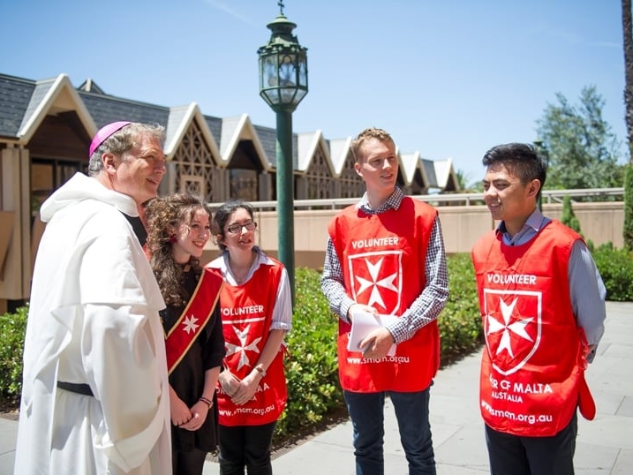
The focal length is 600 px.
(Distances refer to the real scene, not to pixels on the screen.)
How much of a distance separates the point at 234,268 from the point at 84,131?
17464 millimetres

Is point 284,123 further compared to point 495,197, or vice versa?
point 284,123

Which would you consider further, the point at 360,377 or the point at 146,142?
the point at 360,377

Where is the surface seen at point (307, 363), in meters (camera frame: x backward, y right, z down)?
(-5.82, -0.09, 1.22)

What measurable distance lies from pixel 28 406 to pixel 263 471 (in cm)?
168

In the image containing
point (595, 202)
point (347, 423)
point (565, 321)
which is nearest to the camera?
point (565, 321)

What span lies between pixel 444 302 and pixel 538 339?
60 centimetres

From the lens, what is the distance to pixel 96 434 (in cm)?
207

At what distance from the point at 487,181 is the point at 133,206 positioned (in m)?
1.71

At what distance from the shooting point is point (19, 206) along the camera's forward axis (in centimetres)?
1749

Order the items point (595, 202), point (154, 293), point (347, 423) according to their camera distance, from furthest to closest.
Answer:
1. point (595, 202)
2. point (347, 423)
3. point (154, 293)

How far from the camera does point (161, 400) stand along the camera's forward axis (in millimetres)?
2211

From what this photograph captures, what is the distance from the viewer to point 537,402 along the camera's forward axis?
273cm

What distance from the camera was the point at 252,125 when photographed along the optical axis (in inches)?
1022

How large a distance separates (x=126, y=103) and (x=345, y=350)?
70.1ft

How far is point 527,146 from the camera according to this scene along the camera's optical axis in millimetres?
2982

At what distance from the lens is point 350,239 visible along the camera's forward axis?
136 inches

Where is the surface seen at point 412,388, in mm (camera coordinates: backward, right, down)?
(-3229, 520, 818)

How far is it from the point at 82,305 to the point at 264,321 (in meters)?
1.69

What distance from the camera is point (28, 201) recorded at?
698 inches

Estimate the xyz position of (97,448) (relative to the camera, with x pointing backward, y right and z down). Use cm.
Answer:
(-204, -75, 72)

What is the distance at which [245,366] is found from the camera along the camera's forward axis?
11.8ft

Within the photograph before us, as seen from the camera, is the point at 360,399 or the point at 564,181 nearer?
the point at 360,399
